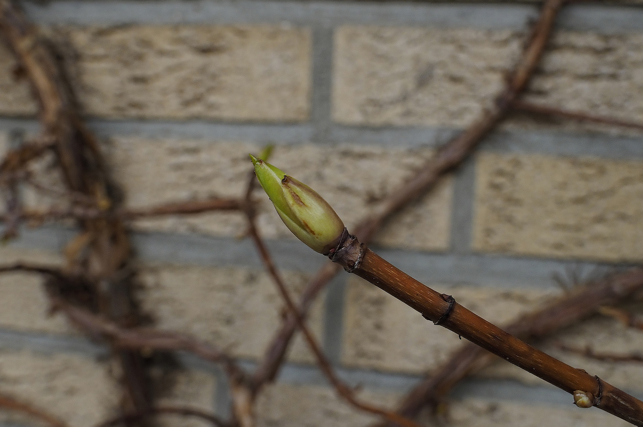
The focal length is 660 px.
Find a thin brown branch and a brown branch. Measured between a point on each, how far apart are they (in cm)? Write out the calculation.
Thin brown branch: at (313, 341), depth ≈ 38.6 cm
Brown branch: at (145, 337), depth ≈ 42.5 cm
Difference in the image plane ≈ 10.9 cm
Depth difference = 42.5 - 38.6 = 3.9 cm
Total distance = sqrt(difference in the image plane^2 + depth difference^2) = sqrt(10.9^2 + 3.9^2) = 11.6 cm
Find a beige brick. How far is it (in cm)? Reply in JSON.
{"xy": [299, 162], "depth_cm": 41.5}
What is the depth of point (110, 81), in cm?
42.8
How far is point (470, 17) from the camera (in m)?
0.387
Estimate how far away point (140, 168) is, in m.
0.433
